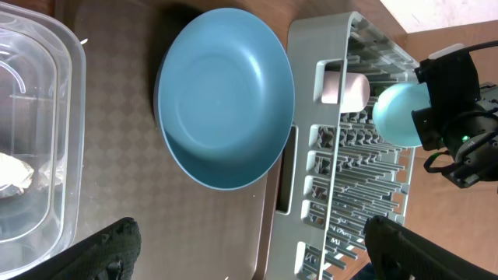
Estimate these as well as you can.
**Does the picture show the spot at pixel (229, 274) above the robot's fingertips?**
No.

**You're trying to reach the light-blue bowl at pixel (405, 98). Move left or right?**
From what I can see, right.

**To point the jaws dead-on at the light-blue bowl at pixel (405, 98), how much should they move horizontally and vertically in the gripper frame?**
Go 25.3 centimetres to the right and 4.6 centimetres down.

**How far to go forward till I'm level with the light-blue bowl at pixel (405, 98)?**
32.7 centimetres.

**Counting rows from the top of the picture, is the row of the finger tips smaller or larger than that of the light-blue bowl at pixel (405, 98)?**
The row number is larger for the finger tips.

